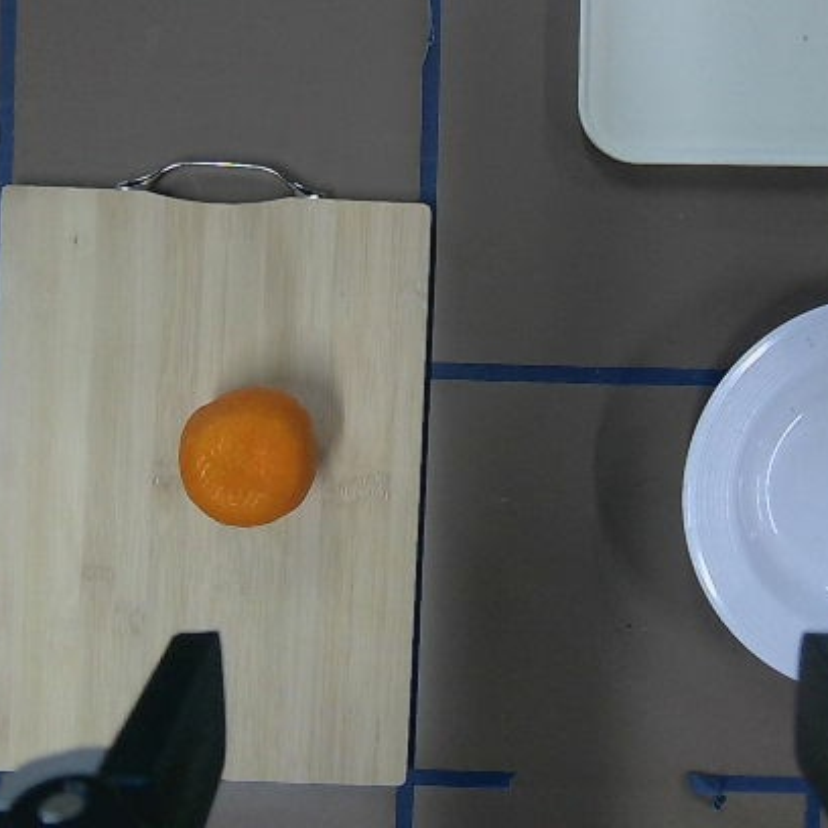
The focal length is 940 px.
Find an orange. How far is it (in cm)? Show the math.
Position in the image: (248, 451)
Endpoints: (237, 389), (259, 523)
Apparent size = √((259 − 237)² + (523 − 389)²) = 136 px
True size ≈ 7.0 cm
Depth = focal length × true size / apparent size = 940 × 7.0 / 136 = 48.4 cm
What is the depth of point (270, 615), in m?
0.541
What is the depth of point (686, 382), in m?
0.547
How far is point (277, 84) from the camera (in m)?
0.537
